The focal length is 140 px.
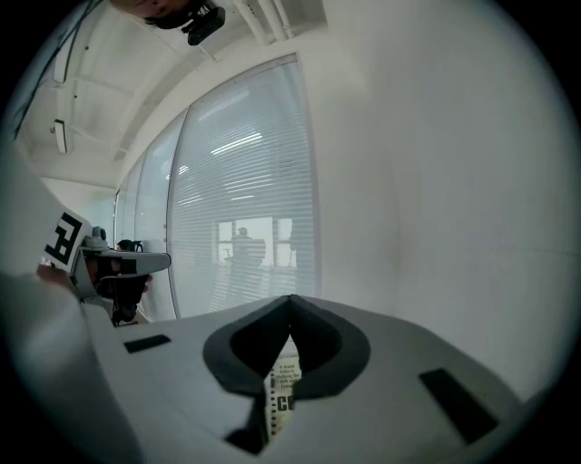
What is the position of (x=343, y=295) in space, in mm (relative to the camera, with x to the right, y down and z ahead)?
(189, 233, 440)

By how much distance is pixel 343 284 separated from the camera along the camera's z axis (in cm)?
44.3

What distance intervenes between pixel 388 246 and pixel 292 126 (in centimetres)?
62.8

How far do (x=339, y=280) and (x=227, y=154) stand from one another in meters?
0.804

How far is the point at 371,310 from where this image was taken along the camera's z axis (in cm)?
40.5

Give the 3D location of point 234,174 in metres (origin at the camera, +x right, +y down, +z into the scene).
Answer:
(-0.276, -0.278, 0.629)

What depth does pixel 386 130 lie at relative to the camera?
15.58 inches

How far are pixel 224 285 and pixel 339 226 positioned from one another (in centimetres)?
61.2

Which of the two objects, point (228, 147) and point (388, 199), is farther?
point (228, 147)

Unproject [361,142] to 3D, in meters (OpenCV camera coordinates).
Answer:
(0.272, -0.333, 0.435)

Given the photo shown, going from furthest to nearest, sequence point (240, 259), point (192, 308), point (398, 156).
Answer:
point (192, 308), point (240, 259), point (398, 156)

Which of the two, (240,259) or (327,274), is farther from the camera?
(240,259)

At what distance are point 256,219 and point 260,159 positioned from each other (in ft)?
0.927

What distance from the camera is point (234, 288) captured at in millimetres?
614

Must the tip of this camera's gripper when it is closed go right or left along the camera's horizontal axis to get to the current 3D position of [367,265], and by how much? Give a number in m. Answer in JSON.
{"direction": "right", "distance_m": 0.269}

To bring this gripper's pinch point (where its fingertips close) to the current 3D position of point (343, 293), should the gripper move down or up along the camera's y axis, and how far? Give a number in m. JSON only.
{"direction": "down", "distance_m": 0.170}

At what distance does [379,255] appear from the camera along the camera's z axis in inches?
16.22

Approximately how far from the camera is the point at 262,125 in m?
0.586

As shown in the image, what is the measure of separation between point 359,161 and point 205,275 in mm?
921

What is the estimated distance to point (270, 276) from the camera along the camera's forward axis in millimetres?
560

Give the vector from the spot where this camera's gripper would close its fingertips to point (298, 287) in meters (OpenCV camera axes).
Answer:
(0.039, 0.176, 0.412)

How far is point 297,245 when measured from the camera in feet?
1.729

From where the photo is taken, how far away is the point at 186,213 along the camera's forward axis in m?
0.750

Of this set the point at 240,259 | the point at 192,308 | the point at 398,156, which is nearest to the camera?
the point at 398,156

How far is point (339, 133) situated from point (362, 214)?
335mm

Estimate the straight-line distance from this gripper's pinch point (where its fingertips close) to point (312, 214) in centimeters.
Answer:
42.1

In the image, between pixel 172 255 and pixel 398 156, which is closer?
pixel 398 156
